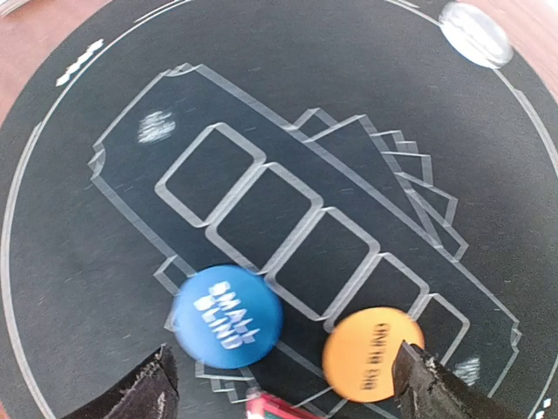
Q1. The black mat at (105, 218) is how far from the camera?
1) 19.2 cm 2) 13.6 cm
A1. 2) 13.6 cm

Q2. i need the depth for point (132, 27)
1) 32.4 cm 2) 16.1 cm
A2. 2) 16.1 cm

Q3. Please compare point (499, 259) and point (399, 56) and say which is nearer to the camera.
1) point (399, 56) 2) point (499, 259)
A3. 2) point (499, 259)

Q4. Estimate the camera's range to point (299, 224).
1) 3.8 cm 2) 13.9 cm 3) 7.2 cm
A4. 2) 13.9 cm

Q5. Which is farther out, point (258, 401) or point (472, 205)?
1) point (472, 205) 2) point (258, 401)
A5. 1) point (472, 205)

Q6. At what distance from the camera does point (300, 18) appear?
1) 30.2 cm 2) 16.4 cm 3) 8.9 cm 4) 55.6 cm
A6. 2) 16.4 cm

